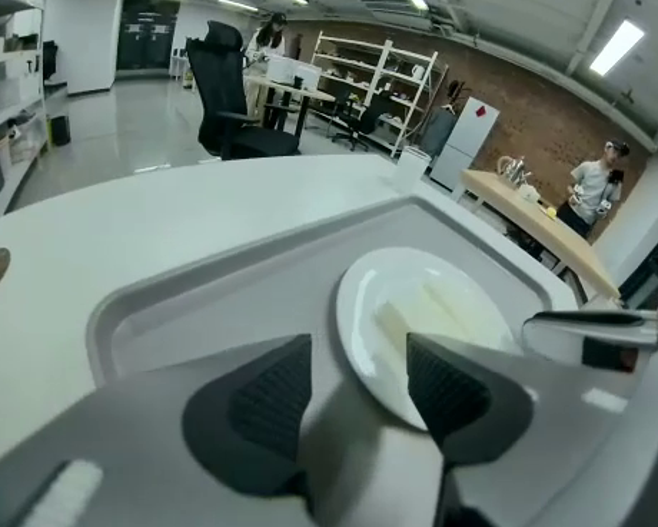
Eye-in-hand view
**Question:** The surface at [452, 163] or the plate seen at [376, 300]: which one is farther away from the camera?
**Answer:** The surface at [452, 163], I'd say.

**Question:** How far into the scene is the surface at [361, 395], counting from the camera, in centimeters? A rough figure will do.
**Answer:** Depth: 11 cm.

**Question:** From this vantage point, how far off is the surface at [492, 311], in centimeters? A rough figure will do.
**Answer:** Looks like 16 cm.

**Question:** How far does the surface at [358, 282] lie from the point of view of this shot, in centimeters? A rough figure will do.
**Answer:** Maybe 15 cm.

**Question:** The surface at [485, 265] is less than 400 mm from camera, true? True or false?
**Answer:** True.

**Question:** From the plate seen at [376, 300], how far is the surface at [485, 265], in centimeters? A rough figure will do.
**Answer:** About 18 cm.

